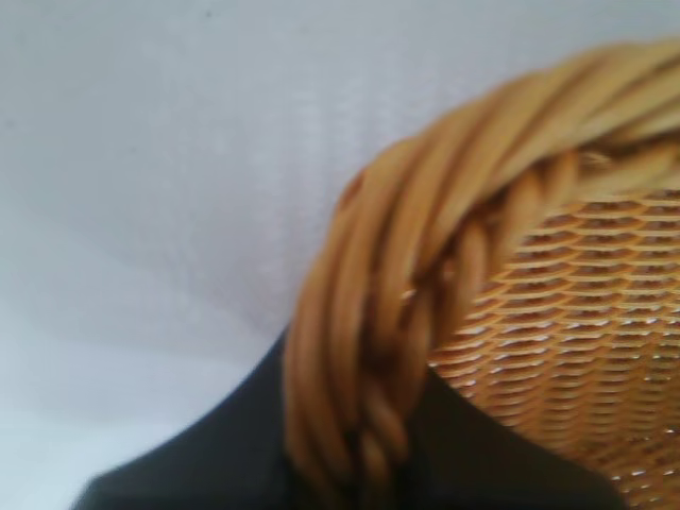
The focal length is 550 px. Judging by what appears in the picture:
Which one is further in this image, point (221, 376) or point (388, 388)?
point (221, 376)

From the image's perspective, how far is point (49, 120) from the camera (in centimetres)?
15.7

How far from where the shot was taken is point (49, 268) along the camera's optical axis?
17.3cm

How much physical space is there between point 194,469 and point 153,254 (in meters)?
0.13

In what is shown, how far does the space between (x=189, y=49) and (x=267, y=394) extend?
0.12 m

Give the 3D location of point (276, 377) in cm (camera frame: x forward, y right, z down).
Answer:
(9.1, -1.2, 2.3)

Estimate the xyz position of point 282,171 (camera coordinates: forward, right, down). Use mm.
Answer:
(183, -22, -23)

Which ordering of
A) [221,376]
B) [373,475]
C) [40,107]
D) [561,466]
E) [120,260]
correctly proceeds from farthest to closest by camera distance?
1. [221,376]
2. [120,260]
3. [40,107]
4. [373,475]
5. [561,466]

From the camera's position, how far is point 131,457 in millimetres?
210

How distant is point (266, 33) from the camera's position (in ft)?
0.54

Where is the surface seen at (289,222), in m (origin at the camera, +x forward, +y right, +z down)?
(0.191, -0.020, -0.006)

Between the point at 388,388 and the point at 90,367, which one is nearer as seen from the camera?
the point at 388,388

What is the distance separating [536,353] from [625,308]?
3.3cm

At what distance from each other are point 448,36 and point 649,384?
0.14 m

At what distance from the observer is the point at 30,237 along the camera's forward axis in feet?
0.55

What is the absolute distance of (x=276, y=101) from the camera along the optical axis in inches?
6.85

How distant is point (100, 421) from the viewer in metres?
0.20

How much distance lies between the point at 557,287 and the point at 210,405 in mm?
133

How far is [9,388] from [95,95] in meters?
0.10

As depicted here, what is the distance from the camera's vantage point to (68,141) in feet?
0.53

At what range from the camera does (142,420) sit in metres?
0.20

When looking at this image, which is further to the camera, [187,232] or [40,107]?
[187,232]

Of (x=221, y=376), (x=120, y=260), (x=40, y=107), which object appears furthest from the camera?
(x=221, y=376)
